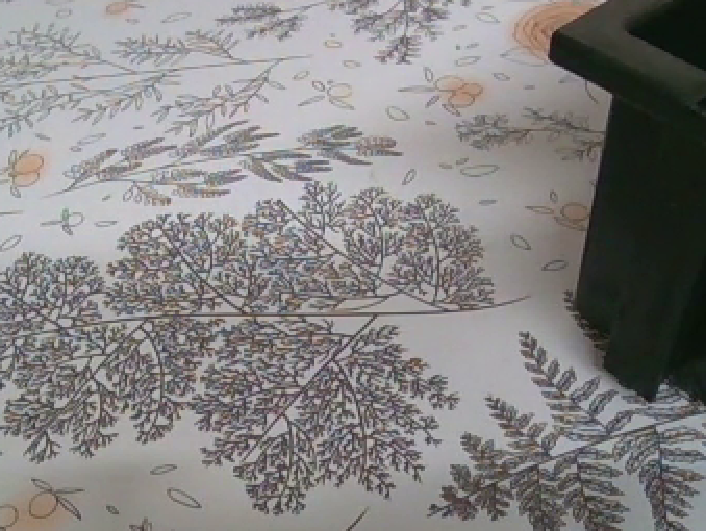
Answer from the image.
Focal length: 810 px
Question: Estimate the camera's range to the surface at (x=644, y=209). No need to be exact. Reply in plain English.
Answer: In camera coordinates, the surface at (x=644, y=209) has a depth of 6 in.

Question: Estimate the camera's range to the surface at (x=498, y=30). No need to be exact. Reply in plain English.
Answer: In camera coordinates, the surface at (x=498, y=30) has a depth of 12 in.

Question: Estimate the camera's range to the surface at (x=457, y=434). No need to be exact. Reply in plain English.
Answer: In camera coordinates, the surface at (x=457, y=434) has a depth of 7 in.

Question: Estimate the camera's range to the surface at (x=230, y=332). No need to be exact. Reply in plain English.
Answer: In camera coordinates, the surface at (x=230, y=332) has a depth of 8 in.

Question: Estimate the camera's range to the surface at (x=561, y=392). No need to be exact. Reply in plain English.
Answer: In camera coordinates, the surface at (x=561, y=392) has a depth of 8 in.

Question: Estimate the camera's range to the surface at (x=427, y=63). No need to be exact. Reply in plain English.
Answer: In camera coordinates, the surface at (x=427, y=63) has a depth of 11 in.

